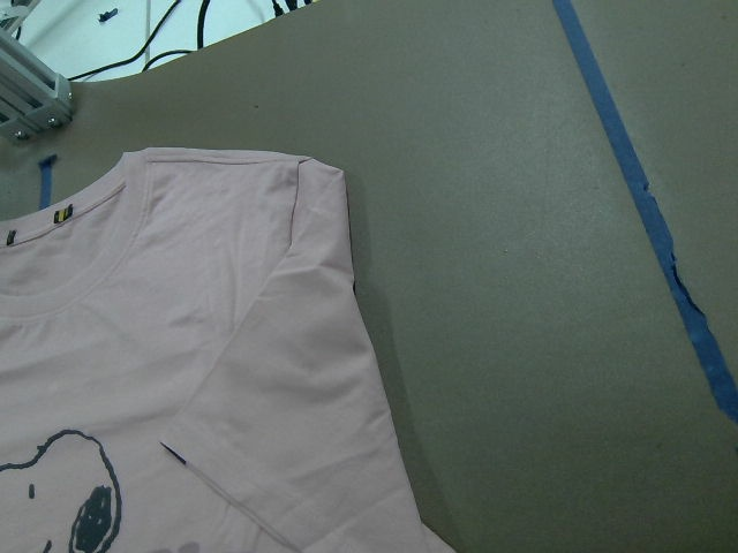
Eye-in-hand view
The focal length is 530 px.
> Pixel (93, 293): less than 23 inches from camera?
[A] No [B] Yes
B
> Identify the one closer to the camera: pixel (644, 470) or pixel (253, 415).
[A] pixel (253, 415) [B] pixel (644, 470)
B
> Can you estimate how far pixel (701, 121) is from pixel (343, 348)?
[A] 17.6 inches [B] 2.3 inches [C] 4.6 inches [D] 9.0 inches
D
